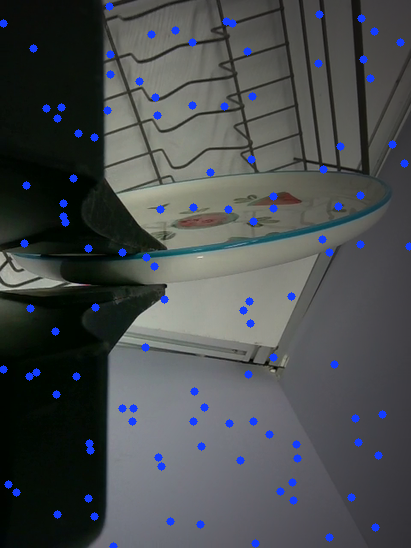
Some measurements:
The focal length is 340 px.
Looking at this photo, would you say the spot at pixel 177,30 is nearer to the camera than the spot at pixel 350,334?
Yes.
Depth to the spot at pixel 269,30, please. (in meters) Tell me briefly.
Maybe 0.349m.
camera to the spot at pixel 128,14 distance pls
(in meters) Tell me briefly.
I'd estimate 0.321m.
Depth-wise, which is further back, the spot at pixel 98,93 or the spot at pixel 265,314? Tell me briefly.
The spot at pixel 265,314, it's more distant.
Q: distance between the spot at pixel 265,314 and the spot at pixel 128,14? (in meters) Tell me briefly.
I get 0.399m.
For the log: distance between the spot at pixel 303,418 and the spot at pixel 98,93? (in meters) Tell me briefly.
That's roughly 0.530m.
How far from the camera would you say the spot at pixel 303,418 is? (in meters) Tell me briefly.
The spot at pixel 303,418 sits about 0.486m away.
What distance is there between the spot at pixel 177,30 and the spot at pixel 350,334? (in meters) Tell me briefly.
Close to 0.403m.
